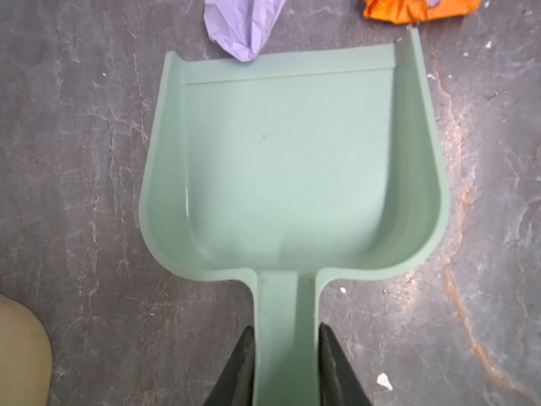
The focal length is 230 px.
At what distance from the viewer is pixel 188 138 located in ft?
0.471

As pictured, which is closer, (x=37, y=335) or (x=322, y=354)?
(x=322, y=354)

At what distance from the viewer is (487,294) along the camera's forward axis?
0.395ft

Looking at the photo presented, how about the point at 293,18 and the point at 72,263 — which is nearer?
the point at 293,18

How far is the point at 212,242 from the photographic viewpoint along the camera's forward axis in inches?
5.15

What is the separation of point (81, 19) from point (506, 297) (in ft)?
1.038

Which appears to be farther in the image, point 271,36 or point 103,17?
point 103,17

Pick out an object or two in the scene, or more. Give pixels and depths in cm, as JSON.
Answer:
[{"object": "mint dustpan", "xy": [292, 158], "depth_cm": 13.2}]

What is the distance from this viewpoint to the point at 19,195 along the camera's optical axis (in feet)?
0.578

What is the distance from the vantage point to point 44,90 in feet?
0.568

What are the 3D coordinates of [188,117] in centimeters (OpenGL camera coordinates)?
(-5.0, 4.9, -14.6)

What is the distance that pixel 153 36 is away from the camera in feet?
0.520

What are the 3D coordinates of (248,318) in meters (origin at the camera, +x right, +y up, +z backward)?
(-0.014, -0.069, -0.146)

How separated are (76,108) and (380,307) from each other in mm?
235

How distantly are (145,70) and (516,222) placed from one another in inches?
9.61

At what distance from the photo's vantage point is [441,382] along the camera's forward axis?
124 mm

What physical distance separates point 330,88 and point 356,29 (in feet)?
0.127

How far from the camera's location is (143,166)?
159 mm
